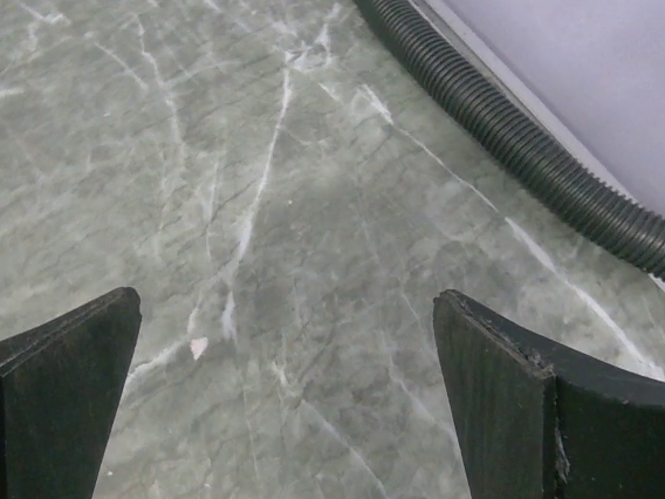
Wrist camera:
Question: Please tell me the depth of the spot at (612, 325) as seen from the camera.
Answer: 226 millimetres.

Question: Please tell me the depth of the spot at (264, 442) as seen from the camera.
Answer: 198 millimetres.

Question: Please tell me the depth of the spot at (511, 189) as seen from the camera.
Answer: 258 millimetres.

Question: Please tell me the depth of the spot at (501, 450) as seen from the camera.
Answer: 102 millimetres.

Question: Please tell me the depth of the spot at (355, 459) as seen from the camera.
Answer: 196 millimetres.

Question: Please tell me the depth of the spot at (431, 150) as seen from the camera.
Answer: 268 millimetres.

